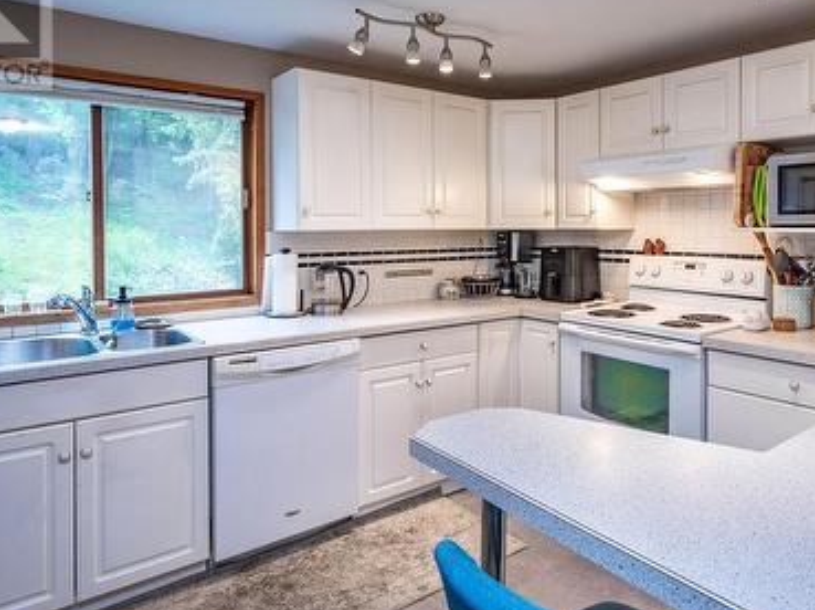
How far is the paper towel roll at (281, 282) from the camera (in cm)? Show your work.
Endpoints: (281, 249), (284, 317)
Real span ≈ 31.7 cm
Span in pixels = sqrt((284 - 281)^2 + (317 - 249)^2) = 68 px
Focal length ≈ 650 px
Depth = focal length * real span / span in pixels = 650 * 31.7 / 68 = 303.0 cm
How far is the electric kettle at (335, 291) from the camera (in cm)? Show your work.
Endpoints: (329, 262), (329, 313)
Real span ≈ 25.8 cm
Span in pixels = 313 - 262 = 51 px
Depth = focal length * real span / span in pixels = 650 * 25.8 / 51 = 328.8 cm
